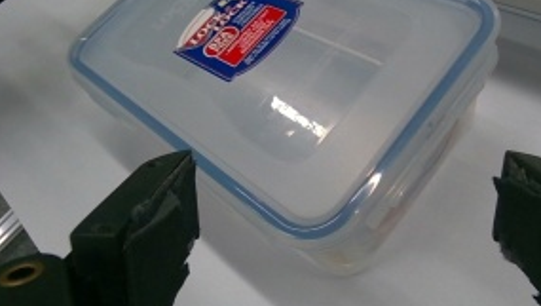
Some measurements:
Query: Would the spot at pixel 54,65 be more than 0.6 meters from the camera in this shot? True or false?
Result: false
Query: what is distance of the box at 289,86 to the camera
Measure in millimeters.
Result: 163 millimeters
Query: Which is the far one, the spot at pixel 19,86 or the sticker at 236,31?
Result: the spot at pixel 19,86
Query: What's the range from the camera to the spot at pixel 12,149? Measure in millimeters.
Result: 319 millimeters
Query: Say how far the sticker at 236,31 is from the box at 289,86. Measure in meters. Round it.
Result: 0.05 meters
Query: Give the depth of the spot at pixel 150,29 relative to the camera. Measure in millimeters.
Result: 217 millimeters
